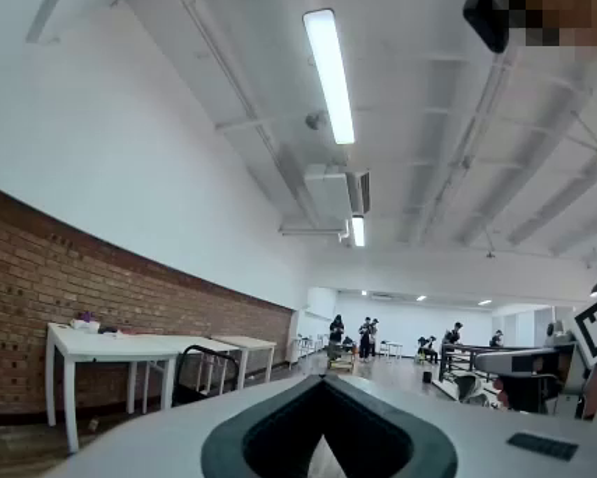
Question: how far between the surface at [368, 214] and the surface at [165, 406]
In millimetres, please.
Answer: Approximately 4179 millimetres.

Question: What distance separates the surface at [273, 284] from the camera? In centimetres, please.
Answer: Approximately 383.5 centimetres.

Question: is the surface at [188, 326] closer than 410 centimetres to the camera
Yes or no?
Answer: Yes.

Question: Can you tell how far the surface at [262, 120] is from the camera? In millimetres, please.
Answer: Approximately 2126 millimetres.

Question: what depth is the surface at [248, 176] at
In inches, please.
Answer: Approximately 120.4 inches.

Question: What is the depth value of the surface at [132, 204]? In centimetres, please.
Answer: Approximately 148.8 centimetres.

